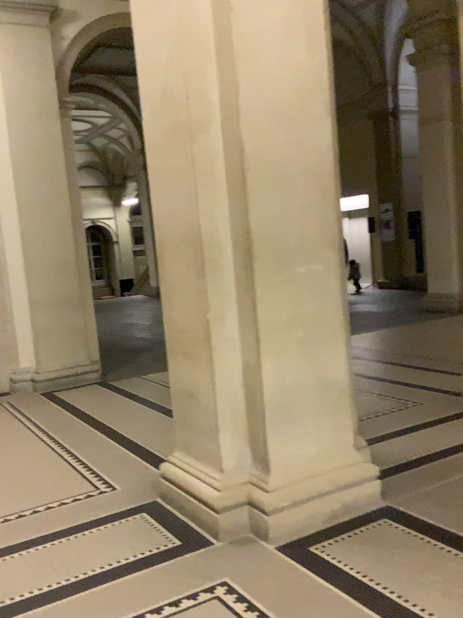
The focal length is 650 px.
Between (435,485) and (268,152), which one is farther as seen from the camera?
(435,485)

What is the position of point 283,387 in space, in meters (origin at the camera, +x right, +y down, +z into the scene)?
(0.25, 0.38, 3.16)

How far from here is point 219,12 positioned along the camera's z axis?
3.02 meters

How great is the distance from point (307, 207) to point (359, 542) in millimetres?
1604

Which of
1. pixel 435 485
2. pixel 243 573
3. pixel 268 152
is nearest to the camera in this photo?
pixel 243 573

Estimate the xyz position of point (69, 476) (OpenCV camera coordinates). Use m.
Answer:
(-1.05, 1.08, 4.19)

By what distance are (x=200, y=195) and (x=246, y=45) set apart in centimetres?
72

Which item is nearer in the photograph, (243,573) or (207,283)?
(243,573)

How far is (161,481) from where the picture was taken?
154 inches

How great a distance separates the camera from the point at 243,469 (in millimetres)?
3254

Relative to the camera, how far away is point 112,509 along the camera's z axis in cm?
358

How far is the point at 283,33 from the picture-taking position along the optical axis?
3.06 metres

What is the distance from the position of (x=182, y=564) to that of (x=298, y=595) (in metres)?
0.59

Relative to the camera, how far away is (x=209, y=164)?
3100 millimetres

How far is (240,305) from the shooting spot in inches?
124

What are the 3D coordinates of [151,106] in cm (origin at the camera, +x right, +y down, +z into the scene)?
(-40, -102, 326)

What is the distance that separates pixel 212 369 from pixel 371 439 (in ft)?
5.43

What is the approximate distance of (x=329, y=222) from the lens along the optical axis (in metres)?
3.28

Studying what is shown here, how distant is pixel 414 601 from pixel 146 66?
107 inches

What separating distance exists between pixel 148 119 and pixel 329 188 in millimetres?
984

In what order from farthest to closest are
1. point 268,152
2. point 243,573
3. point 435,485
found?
point 435,485 > point 268,152 > point 243,573

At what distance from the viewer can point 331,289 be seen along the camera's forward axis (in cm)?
328
